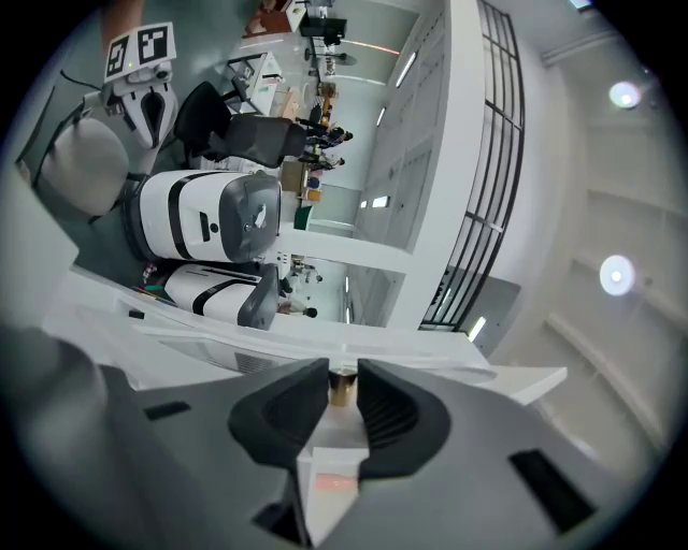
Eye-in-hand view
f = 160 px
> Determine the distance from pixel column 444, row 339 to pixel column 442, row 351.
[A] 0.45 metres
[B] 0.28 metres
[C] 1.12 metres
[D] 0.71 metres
[B]
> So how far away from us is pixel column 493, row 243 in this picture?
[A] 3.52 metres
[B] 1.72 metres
[B]
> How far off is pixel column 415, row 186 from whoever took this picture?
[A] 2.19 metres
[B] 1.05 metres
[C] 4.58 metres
[A]
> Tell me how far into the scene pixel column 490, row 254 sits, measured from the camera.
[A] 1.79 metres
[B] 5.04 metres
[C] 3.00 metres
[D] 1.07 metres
[A]
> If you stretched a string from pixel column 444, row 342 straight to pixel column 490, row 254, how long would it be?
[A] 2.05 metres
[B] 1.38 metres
[B]
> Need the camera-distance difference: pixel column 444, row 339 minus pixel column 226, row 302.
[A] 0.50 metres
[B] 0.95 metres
[B]
